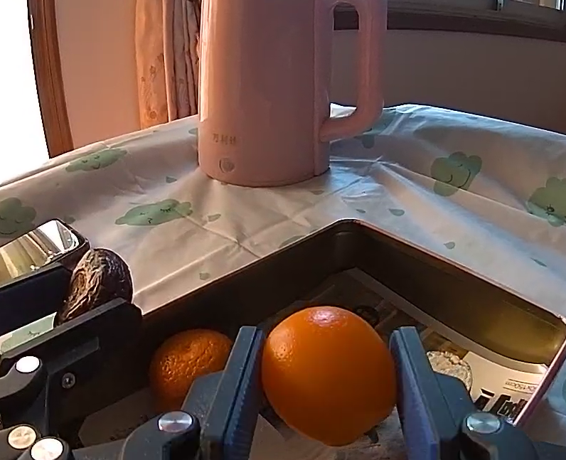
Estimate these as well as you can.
From the viewpoint of this photo, the orange near [328, 376] is 4.0 inches away.
The Euclidean distance from the point at [256, 281] to the point at [495, 316] measures 5.0 inches.
The camera sees the point at [91, 77] at a depth of 36.9 inches.
Along the camera's viewing axis, the point at [33, 382] is 3.7 inches out.
Comparing the point at [495, 316] and the point at [291, 343], the more distant object is the point at [495, 316].
The distance between the lens and the point at [329, 16] is 14.3 inches.
